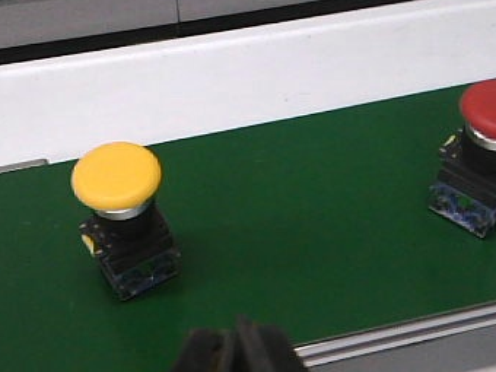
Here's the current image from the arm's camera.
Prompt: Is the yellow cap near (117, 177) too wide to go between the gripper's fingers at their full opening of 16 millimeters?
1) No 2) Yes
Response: 2) Yes

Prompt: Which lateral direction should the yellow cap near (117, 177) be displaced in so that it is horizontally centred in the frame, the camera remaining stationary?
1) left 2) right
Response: 2) right

